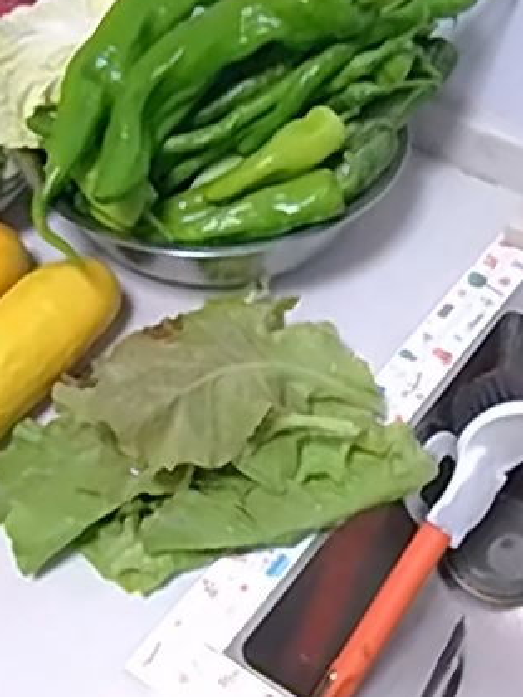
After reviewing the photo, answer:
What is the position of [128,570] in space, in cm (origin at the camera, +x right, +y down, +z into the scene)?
(-7.1, 11.9, 55.4)

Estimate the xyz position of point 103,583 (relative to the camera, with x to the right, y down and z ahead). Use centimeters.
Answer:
(-8.4, 12.5, 55.1)

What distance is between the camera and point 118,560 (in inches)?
21.82

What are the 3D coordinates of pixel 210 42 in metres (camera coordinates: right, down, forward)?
(-0.030, -0.183, 0.618)

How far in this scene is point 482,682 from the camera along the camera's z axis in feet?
2.41

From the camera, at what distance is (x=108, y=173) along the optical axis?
0.60m

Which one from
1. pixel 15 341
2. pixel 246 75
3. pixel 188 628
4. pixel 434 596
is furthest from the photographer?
pixel 434 596

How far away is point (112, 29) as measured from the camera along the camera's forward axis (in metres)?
0.66

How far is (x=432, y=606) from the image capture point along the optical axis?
73.5 centimetres

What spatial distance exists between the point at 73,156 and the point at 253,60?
0.427 feet

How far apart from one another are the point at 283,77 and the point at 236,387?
221mm

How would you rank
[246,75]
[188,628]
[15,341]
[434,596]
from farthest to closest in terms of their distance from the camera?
[434,596] > [246,75] > [15,341] > [188,628]

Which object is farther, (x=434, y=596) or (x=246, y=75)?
(x=434, y=596)

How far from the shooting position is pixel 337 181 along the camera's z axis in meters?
0.63

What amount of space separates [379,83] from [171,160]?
141mm

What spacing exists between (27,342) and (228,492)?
0.480 feet

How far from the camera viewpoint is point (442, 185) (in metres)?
0.77

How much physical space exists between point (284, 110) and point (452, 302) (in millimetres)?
172

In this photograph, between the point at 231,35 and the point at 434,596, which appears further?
the point at 434,596

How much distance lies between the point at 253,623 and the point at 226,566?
0.04 m

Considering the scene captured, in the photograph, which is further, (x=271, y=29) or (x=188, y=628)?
(x=271, y=29)

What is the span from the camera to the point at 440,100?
2.470 feet

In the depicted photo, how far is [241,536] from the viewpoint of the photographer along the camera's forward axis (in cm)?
54.4
